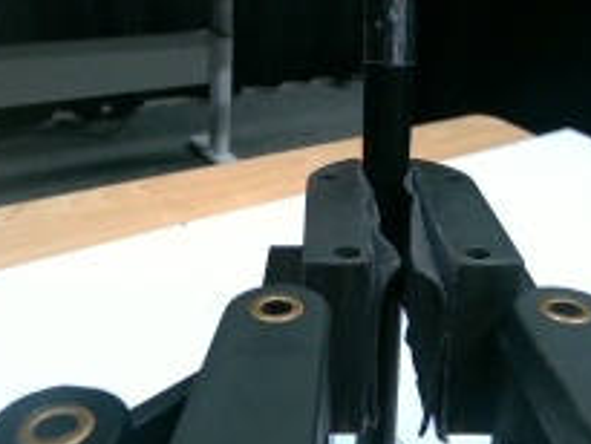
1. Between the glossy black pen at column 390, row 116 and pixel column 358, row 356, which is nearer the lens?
pixel column 358, row 356
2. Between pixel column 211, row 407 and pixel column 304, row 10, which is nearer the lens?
pixel column 211, row 407
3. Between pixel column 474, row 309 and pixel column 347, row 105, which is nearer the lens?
pixel column 474, row 309
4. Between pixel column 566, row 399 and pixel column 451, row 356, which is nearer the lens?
pixel column 566, row 399
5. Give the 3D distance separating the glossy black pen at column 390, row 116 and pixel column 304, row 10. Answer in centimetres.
250
